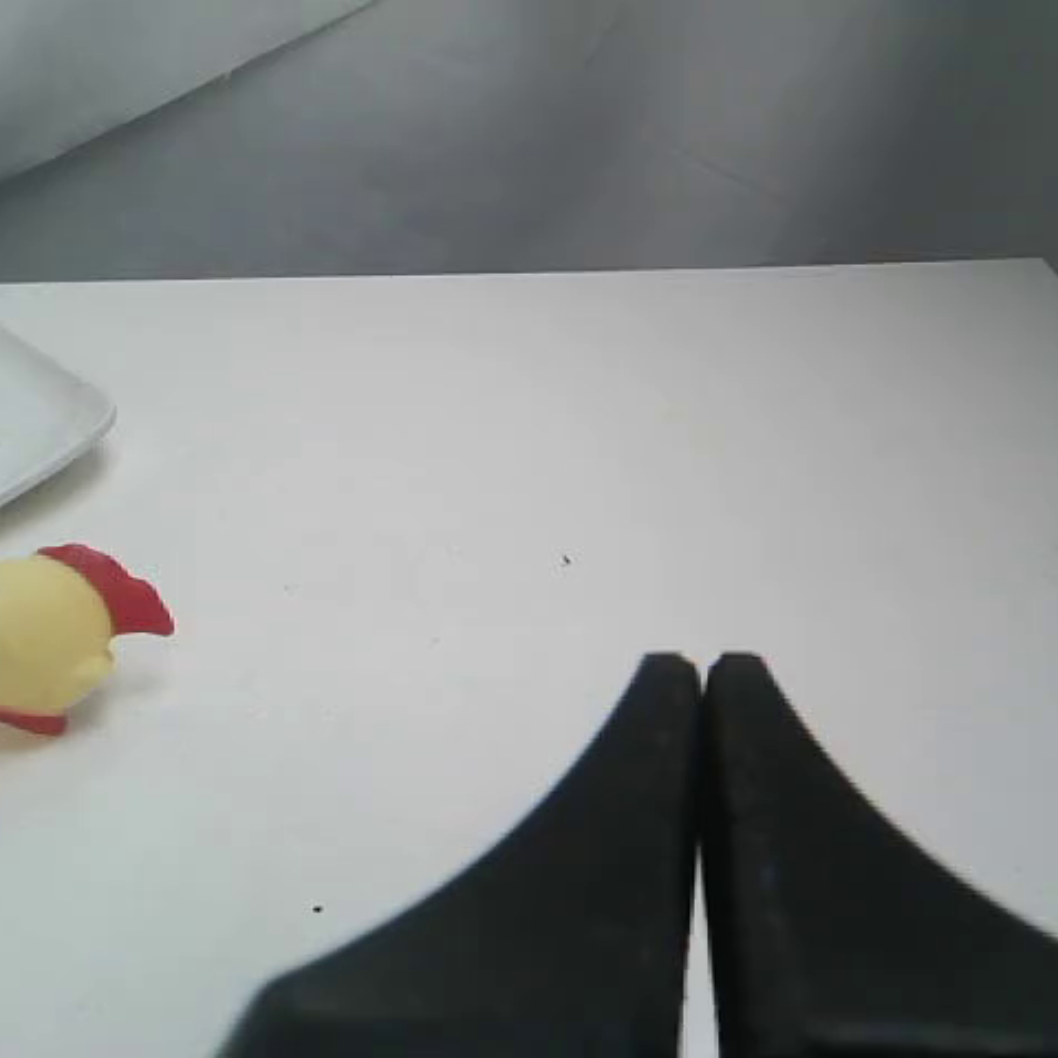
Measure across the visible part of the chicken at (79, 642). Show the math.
Real size ≈ 4.8 cm
Edge pixels: (79, 545), (79, 699)
Apparent size = 699 − 545 = 154 px
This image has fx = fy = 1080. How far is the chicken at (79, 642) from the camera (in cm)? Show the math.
Depth = focal length × real size ÷ apparent size = 1080 × 4.8 ÷ 154 = 33.7 cm
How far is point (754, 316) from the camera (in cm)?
61.8
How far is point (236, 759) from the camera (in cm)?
34.7
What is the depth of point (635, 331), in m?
0.598
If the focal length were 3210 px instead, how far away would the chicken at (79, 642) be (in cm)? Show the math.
Depth = focal length × real size ÷ apparent size = 3210 × 4.8 ÷ 154 = 100.1 cm
